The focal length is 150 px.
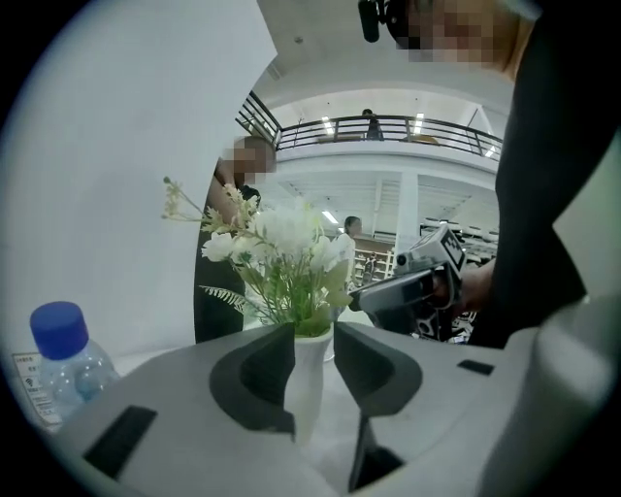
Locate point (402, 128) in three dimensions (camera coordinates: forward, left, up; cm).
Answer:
(222.1, -180.8, 249.3)

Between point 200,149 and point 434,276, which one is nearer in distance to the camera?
point 434,276

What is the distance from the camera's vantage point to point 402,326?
171mm

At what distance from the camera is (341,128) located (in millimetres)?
2614

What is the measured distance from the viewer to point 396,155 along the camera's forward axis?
6.634ft

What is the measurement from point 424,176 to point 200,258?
2907mm

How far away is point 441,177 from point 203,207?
2.937 metres

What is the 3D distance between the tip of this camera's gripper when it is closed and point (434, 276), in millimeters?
157

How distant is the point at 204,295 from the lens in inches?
16.23

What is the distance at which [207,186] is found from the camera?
0.365 m

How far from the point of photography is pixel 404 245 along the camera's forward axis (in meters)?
1.804

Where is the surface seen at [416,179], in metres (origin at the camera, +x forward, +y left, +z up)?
(1.862, -1.584, 1.087)

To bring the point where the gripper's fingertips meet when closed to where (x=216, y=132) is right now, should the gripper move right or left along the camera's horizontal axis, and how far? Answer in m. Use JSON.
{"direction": "left", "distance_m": 0.319}

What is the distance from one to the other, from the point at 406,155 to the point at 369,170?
69.2 centimetres

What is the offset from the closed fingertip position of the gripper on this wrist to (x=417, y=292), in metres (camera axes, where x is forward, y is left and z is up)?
(0.046, -0.121, -0.002)

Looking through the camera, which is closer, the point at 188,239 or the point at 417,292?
the point at 417,292

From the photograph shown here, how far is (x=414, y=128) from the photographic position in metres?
2.131

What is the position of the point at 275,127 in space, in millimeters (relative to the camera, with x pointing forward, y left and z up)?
(2624, 880, 2702)

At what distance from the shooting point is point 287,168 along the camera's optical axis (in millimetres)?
2803

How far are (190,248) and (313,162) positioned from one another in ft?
9.323

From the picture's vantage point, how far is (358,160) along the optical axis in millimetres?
2289

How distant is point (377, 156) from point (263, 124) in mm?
2395

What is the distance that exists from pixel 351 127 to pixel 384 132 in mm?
707
